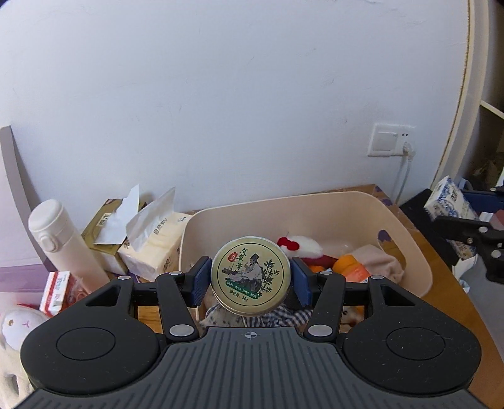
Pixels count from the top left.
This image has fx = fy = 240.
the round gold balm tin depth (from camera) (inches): 5.0
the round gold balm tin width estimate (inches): 1.7
